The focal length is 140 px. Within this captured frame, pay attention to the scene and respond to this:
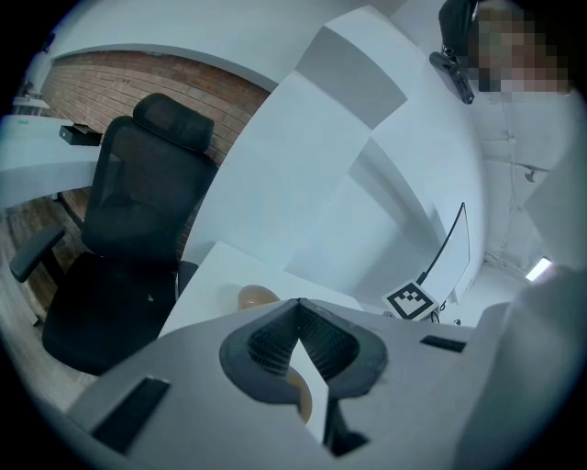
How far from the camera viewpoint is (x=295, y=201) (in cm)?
51.2

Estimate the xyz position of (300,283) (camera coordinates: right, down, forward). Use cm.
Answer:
(1.9, 22.1, 57.7)

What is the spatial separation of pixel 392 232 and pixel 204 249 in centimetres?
113.7

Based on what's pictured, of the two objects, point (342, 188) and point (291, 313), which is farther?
point (342, 188)

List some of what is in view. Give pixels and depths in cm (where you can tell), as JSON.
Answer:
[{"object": "square marker tag", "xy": [404, 300], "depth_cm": 15.9}, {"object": "black office chair", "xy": [138, 229]}, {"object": "bowl", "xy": [257, 296], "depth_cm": 32.1}]

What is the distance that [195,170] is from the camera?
0.471 meters

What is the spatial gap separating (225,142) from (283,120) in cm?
32.9

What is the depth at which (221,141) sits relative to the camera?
54.8 cm

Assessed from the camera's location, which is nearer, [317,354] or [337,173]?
[317,354]

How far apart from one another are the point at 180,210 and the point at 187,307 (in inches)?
17.55

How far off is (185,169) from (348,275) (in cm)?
111.6

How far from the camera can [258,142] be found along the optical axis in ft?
1.393

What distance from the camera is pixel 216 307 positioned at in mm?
251

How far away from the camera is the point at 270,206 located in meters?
0.500

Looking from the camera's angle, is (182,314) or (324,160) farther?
(324,160)

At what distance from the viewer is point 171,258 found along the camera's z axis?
514mm

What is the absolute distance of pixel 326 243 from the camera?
0.806 m

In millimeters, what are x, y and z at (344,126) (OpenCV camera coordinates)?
(190, -417, 450)
